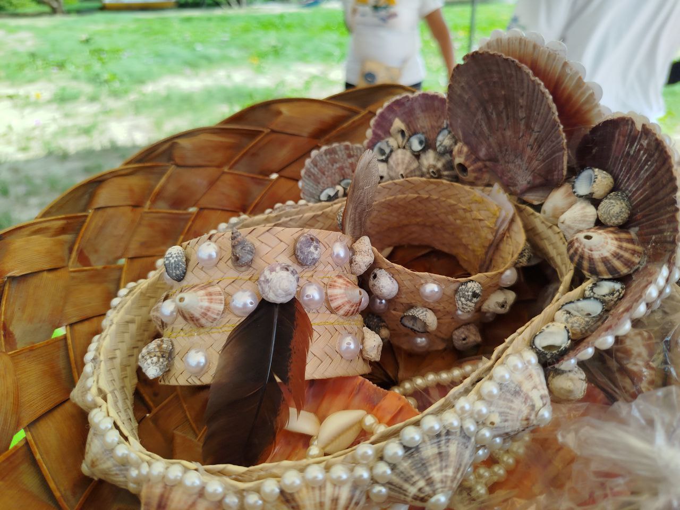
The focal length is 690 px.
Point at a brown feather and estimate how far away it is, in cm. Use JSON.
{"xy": [257, 383], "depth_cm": 30.6}
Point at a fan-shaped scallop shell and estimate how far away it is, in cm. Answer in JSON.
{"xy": [507, 124], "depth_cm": 36.5}
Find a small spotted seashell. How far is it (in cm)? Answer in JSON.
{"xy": [201, 305], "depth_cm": 31.9}
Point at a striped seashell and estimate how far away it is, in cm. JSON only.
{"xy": [605, 252], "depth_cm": 31.7}
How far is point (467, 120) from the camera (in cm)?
38.6
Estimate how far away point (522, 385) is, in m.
0.298
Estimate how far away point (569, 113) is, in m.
0.354
